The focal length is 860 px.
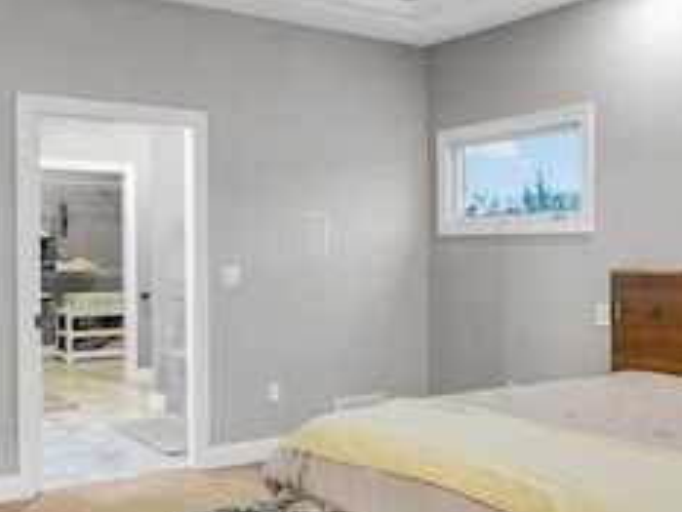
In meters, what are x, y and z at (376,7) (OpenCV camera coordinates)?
(0.22, -1.49, 5.11)

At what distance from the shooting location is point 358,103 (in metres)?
5.64

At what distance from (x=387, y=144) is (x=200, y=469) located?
241cm

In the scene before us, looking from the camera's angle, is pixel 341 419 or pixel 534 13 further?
pixel 534 13

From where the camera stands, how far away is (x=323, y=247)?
5.52 m

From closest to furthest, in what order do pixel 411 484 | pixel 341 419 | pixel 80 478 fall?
pixel 411 484
pixel 341 419
pixel 80 478

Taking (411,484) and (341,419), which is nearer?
(411,484)

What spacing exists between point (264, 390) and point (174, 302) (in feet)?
5.51

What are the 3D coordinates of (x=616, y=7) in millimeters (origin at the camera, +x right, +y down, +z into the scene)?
(1502, -1355, 4589)

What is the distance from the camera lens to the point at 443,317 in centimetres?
583

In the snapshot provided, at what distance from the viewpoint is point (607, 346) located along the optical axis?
4.68 meters

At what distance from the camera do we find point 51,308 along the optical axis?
11.1 metres

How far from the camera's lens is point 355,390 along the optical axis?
565cm

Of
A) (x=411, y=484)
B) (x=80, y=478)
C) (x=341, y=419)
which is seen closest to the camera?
(x=411, y=484)

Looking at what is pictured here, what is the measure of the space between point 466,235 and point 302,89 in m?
1.42

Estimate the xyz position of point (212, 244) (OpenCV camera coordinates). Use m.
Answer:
(-0.75, -0.07, 5.08)

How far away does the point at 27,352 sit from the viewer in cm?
446

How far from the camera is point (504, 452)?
2498mm

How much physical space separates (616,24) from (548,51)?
0.49 m

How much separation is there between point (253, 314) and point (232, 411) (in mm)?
588

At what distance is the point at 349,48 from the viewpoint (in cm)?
560

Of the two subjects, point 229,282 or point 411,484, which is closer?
point 411,484

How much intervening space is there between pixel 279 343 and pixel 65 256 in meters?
7.44
